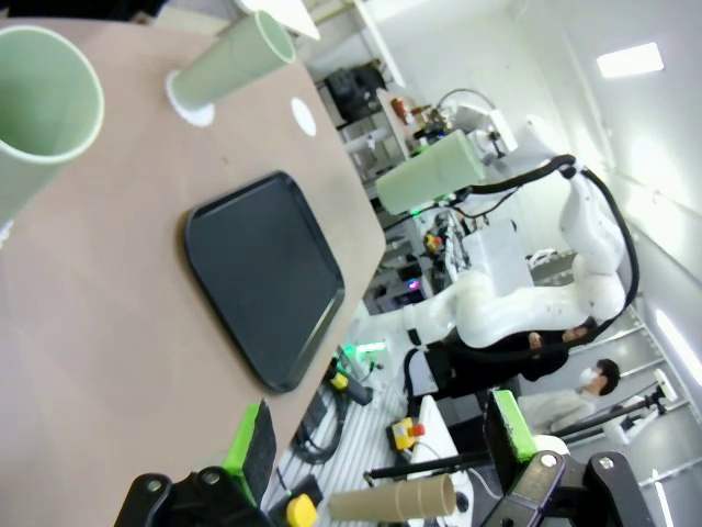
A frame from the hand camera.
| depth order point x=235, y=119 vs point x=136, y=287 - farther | point x=235, y=119 |
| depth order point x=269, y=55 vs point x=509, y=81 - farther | point x=509, y=81 |
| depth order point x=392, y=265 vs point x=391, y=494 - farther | point x=392, y=265 |
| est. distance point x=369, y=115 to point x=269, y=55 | 292.5 centimetres |
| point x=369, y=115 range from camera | 316.2 centimetres |
